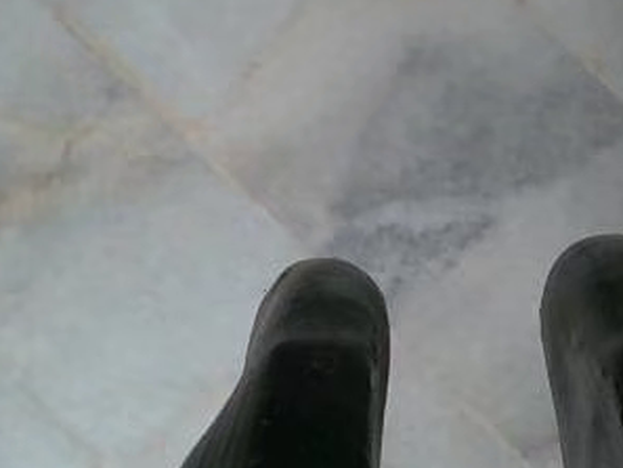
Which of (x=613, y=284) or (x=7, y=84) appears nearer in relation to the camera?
(x=613, y=284)

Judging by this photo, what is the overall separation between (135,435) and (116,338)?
76mm

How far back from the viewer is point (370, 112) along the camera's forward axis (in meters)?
0.657

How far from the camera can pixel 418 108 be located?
2.135 ft

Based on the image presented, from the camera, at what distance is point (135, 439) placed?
26.62 inches

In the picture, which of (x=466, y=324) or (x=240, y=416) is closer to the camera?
(x=240, y=416)

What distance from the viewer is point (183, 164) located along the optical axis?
679 millimetres

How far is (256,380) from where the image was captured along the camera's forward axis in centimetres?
7.5

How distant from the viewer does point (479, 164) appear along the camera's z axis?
2.098ft

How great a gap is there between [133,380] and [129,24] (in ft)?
0.915

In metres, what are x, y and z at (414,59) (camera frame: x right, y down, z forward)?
(0.079, -0.133, 0.654)

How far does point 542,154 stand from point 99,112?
345 millimetres

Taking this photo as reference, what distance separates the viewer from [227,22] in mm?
681

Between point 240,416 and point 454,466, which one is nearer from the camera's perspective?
point 240,416

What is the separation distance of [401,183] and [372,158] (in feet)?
0.097

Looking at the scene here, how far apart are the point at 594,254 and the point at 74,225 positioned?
2.085 feet

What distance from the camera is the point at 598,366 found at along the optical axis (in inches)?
2.93

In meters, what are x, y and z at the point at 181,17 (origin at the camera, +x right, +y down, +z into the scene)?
(-0.100, -0.168, 0.687)

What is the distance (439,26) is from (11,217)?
1.199ft

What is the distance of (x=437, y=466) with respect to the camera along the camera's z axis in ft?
2.063

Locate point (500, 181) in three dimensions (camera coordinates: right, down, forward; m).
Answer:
(0.143, -0.039, 0.636)
